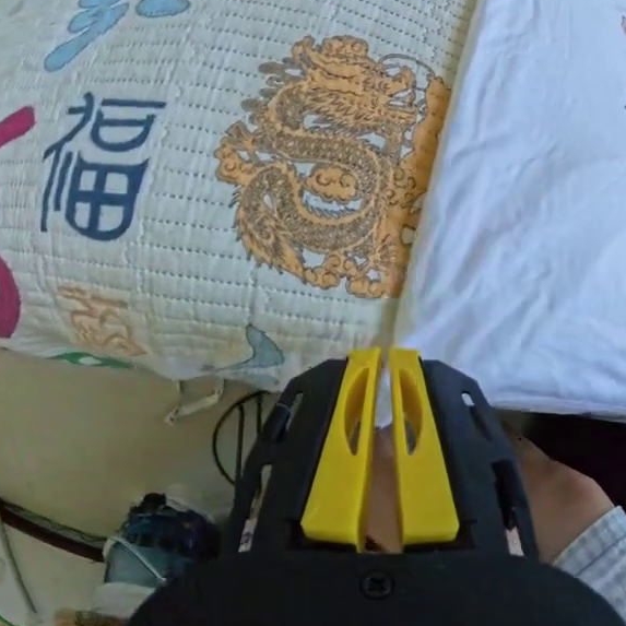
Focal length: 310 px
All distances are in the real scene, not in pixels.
Q: Please give distance of point (174,515) from point (489,293). No need to be exact.
A: 765 mm.
Q: What's the spatial distance between point (314,259) and point (475,330)? No need to be exact.
A: 101 mm.
Q: distance from camera to point (209,97)? No need to be exact.
A: 123 mm.
Q: Give me the direct distance from point (403,116) to point (209,97). No need to be exact.
A: 95 mm.
Q: Distance from camera to point (475,330): does it exceed 70 mm?
A: Yes.
Q: How far is point (403,116) from where the picture was taken? No need to be exact.
A: 137 mm.
Q: So how far away from us is point (249,110) in this picture? No need to be exact.
A: 128 mm.
